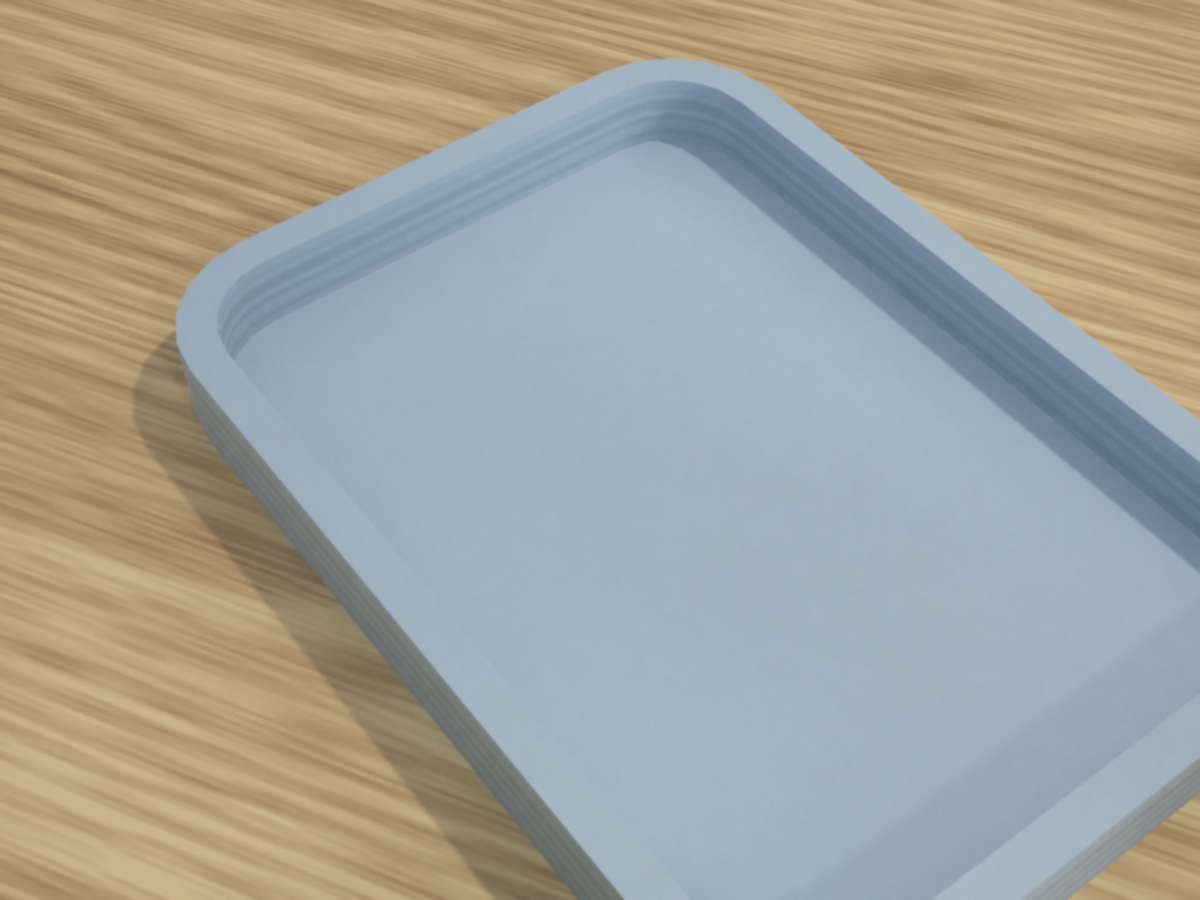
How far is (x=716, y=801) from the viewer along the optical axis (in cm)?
26.7

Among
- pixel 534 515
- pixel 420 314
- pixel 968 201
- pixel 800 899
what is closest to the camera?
pixel 800 899

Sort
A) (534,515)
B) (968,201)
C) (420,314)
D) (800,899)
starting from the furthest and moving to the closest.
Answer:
(968,201), (420,314), (534,515), (800,899)

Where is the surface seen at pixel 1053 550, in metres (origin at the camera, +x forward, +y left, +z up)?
(0.299, -0.078, -0.017)

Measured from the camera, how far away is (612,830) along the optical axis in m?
0.247

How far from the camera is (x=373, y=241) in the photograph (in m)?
0.338

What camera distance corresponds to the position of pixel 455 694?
0.859 feet

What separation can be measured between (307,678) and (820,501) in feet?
0.307

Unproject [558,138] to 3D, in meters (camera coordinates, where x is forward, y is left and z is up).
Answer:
(0.352, 0.008, 0.063)

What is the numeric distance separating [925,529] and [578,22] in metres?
0.163

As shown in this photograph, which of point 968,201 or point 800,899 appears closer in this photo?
point 800,899

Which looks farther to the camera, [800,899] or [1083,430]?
[1083,430]

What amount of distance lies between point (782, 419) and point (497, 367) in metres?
0.054

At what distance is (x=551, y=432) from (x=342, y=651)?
0.057 meters

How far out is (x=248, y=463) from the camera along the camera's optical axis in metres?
0.302

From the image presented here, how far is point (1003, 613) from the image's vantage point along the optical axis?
0.952 feet

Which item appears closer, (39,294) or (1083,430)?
(1083,430)

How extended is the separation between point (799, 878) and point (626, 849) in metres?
0.030

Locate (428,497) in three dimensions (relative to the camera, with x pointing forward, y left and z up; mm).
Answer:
(306, 30, -8)

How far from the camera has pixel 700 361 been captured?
0.327 metres

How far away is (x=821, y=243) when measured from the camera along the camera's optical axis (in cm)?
34.9

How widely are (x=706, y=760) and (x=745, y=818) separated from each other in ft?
0.038

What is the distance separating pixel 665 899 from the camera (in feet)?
0.787
